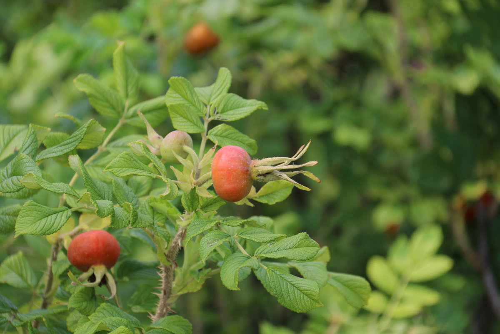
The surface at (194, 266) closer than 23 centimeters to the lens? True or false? False
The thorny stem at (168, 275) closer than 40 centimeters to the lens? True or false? True
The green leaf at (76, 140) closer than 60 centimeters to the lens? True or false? True
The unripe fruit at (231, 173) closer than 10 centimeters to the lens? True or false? False
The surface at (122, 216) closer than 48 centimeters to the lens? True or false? True
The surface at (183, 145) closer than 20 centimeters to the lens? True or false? False
